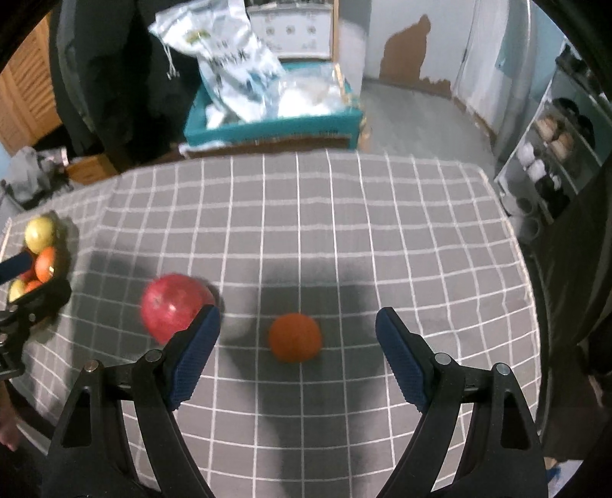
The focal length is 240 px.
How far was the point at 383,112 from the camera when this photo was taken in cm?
101.9

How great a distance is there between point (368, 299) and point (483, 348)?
0.149m

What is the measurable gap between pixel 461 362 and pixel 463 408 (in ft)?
0.174

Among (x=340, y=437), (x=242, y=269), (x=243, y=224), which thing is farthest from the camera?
(x=243, y=224)

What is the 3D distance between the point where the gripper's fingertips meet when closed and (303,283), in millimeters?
109

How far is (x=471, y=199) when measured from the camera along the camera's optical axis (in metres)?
0.252

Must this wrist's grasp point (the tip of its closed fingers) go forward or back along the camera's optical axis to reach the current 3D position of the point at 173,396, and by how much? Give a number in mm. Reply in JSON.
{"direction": "back", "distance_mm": 71}

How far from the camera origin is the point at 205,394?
0.181 metres

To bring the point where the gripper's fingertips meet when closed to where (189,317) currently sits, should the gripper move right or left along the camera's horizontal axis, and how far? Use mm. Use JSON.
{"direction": "left", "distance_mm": 86}

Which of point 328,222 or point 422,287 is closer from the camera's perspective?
point 422,287

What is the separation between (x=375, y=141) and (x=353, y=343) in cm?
92.3

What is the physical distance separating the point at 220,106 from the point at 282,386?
0.526 m

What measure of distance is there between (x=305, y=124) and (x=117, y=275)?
38.9 cm

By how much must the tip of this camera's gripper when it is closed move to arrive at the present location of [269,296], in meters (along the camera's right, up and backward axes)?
(-0.028, -0.012, -0.104)

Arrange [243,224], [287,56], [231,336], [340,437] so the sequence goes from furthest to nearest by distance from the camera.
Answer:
[287,56] → [243,224] → [231,336] → [340,437]

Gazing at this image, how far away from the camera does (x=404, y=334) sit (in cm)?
8.5

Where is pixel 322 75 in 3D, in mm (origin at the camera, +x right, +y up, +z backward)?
(48, 318, -350)

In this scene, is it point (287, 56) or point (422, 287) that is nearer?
point (422, 287)

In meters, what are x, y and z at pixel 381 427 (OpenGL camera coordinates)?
(0.078, -0.163, -0.159)

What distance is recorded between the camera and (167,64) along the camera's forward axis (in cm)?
35.7

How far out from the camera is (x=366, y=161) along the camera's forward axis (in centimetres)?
28.3

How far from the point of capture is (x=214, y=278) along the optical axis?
0.791ft

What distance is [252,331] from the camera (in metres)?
0.215

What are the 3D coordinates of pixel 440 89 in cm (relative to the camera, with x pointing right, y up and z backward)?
(101.9, 111.3, -115.2)

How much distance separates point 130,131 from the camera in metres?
0.452

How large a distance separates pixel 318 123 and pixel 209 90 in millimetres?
249

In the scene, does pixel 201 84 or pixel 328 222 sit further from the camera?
pixel 201 84
